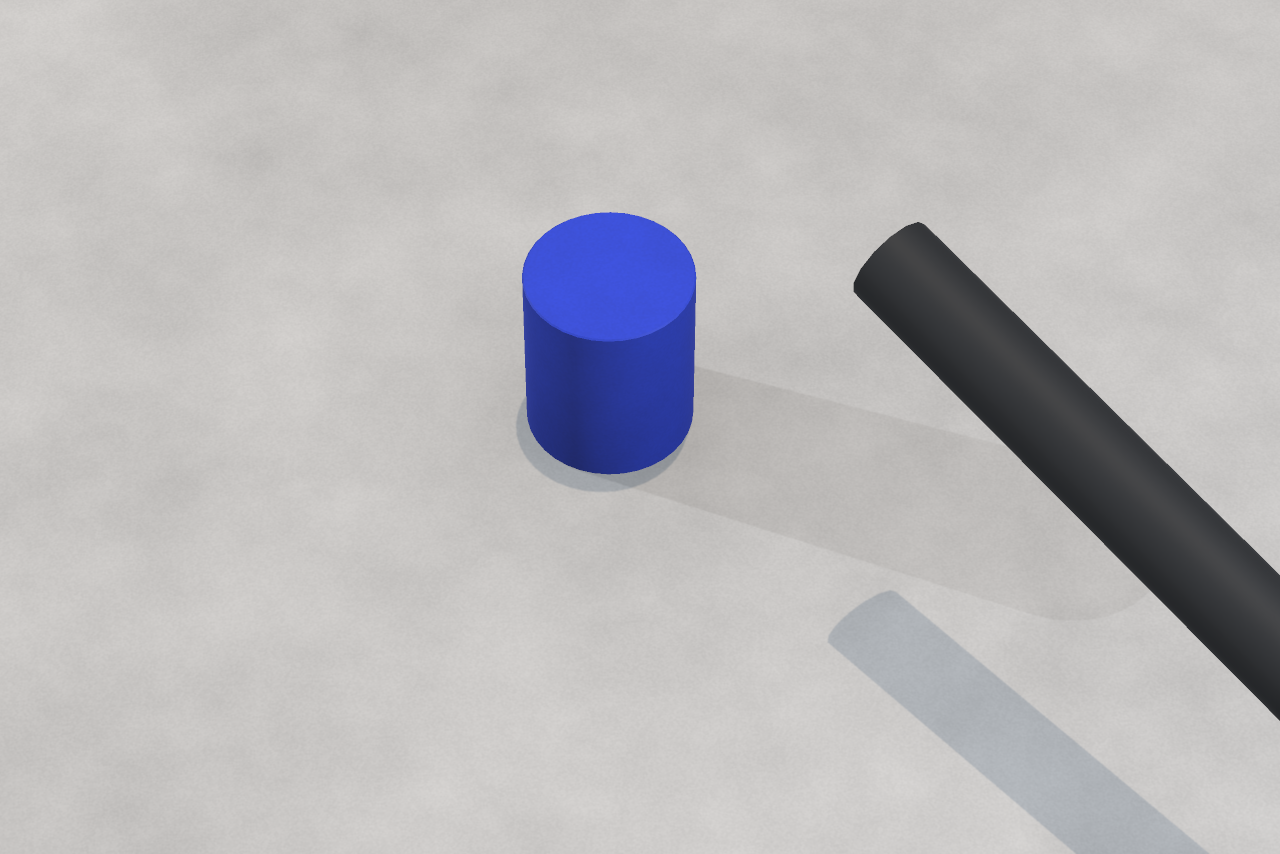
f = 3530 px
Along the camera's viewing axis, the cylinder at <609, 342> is 85.8 centimetres out.
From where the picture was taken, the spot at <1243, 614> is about 74.2 centimetres away.
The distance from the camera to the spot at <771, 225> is 95.3 centimetres.
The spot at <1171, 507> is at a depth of 75.2 centimetres.
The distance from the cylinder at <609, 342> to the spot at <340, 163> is 14.2 centimetres.
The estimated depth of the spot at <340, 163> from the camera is 96.7 centimetres.
